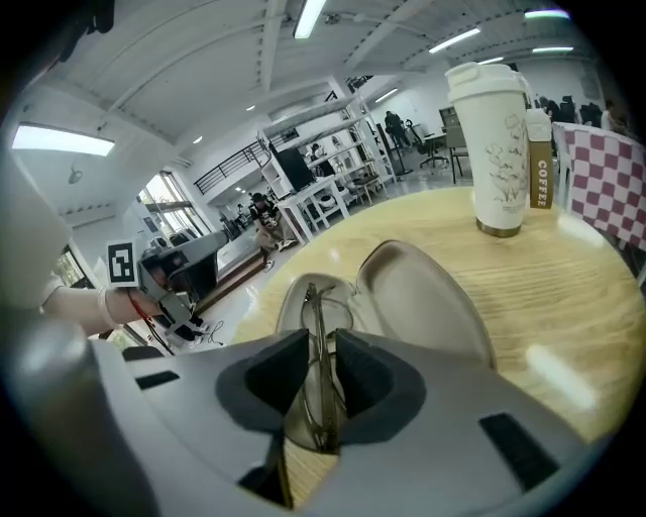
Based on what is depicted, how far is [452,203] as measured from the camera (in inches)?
8.92

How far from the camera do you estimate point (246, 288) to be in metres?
2.18

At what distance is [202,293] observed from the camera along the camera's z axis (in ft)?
0.74

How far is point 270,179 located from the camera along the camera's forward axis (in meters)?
1.76

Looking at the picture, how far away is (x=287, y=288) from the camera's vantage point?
0.929 ft

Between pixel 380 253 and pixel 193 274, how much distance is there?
10.88 inches

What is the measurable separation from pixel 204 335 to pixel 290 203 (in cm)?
205.7

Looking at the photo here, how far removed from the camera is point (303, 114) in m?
1.94

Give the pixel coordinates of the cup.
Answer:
(502, 141)

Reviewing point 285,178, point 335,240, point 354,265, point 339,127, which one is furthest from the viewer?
point 339,127

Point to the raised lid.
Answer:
[430,299]

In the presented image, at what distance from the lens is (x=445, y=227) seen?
19.3 centimetres

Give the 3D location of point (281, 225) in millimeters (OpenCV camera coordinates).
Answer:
(-791, -580, 2820)

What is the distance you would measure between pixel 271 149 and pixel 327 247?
1.17 metres

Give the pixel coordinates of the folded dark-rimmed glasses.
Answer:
(321,339)

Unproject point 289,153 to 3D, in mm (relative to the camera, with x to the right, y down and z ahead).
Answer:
(-355, -1085, 1426)

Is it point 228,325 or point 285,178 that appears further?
point 228,325

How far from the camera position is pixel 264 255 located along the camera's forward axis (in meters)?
2.68

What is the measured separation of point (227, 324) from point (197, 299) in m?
1.86

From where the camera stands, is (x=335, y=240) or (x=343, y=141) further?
(x=343, y=141)
